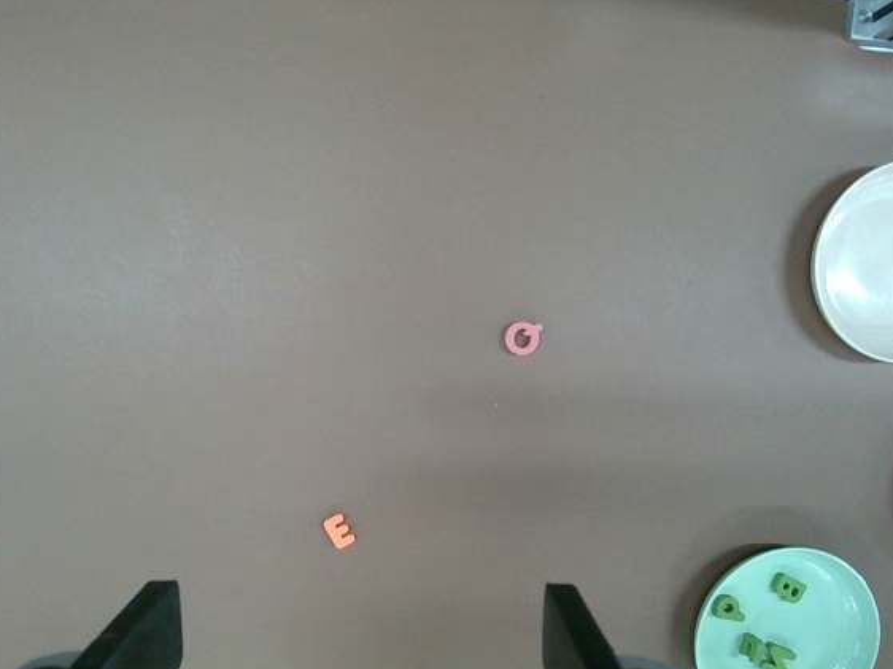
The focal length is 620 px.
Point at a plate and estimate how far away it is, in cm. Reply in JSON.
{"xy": [860, 242], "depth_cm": 62.1}
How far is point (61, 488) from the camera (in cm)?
59.1
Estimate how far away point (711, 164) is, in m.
0.610
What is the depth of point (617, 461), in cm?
62.8
